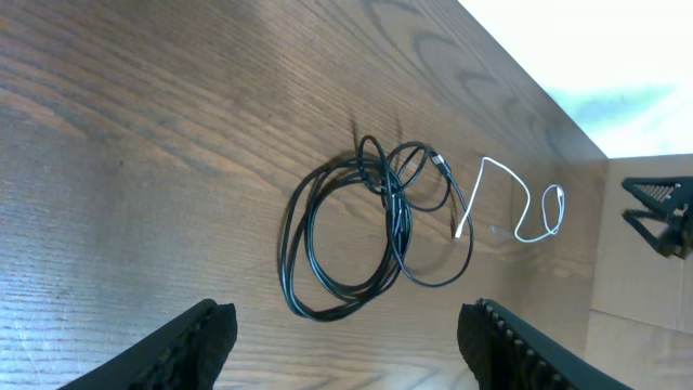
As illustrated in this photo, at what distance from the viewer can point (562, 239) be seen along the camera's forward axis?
2.556 feet

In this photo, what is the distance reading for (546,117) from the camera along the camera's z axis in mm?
711

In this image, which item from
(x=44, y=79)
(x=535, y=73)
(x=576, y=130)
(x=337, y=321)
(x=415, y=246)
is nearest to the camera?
(x=44, y=79)

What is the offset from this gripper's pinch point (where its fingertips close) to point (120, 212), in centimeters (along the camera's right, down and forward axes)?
(-17.2, -2.1, 16.9)

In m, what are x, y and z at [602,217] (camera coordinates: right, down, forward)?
(0.681, 0.058, 0.935)

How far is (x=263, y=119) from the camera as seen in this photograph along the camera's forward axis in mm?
333

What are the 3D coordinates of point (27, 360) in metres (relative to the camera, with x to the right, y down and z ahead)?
(-0.216, 0.110, 0.234)

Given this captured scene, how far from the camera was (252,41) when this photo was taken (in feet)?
1.06

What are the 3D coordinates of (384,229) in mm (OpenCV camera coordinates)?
(44, 41, 436)

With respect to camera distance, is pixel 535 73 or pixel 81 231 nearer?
pixel 81 231

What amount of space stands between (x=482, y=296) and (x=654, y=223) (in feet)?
0.98

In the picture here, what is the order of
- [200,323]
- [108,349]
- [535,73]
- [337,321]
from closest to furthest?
1. [200,323]
2. [108,349]
3. [337,321]
4. [535,73]

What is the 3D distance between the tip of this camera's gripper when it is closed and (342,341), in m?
0.33

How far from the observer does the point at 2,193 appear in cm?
22.4

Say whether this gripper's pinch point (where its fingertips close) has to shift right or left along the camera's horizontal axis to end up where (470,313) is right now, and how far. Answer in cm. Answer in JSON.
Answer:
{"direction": "right", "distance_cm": 3.5}

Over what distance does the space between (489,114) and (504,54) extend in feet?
0.38

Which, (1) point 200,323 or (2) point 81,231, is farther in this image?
(2) point 81,231

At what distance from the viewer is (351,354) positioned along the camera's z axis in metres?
0.41

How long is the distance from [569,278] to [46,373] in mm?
918

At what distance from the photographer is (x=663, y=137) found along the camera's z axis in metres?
0.79

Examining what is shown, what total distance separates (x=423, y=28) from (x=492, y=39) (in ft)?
0.57

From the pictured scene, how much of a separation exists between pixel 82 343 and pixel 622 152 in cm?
113.1

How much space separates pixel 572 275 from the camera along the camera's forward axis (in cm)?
82.1

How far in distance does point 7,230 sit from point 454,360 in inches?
21.42

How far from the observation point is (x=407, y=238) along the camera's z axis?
45.4cm

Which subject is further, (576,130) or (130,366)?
(576,130)

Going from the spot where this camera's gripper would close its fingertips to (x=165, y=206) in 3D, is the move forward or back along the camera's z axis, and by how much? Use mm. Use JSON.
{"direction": "forward", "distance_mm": 188}
